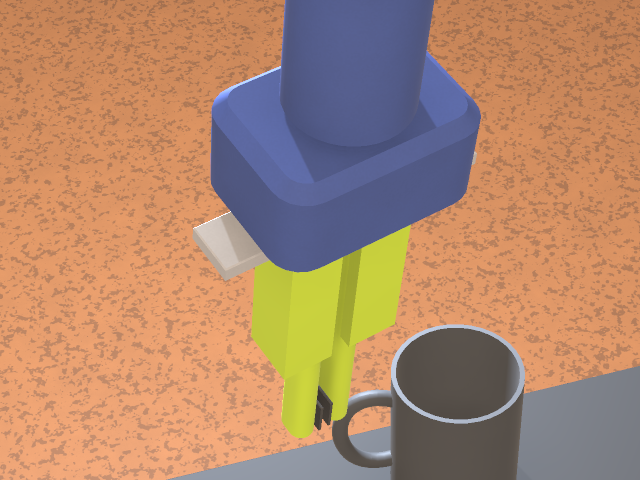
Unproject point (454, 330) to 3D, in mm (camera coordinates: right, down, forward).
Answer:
(83, 56, 1053)

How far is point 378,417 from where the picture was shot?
193.4 cm

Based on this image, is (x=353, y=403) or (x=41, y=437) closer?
(x=353, y=403)

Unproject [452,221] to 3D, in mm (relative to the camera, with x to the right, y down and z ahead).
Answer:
(169, -24, 2171)

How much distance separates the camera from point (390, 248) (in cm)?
57.0

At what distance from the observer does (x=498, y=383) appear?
42.04 inches

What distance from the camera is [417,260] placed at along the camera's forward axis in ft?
6.955

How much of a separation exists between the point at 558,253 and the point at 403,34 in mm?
1677

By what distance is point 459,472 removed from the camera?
1026mm

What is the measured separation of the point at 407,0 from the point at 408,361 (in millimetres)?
610

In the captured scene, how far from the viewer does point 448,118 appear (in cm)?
51.4

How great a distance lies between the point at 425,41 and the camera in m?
0.485

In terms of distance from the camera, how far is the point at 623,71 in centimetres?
238.8

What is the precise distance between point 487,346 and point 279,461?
0.524ft

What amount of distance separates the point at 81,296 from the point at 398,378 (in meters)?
1.096

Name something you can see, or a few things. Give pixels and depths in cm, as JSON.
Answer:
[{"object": "mug", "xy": [448, 389], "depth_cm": 109.1}]

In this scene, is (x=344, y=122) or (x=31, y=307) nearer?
(x=344, y=122)

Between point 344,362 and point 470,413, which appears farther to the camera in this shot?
point 470,413
